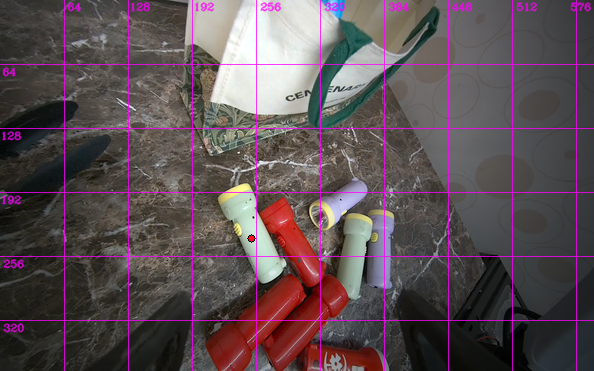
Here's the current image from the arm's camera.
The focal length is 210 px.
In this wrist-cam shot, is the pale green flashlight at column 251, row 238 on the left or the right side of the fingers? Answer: Left, judging by the image.
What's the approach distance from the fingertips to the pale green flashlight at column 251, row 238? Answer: 14.3 centimeters forward.
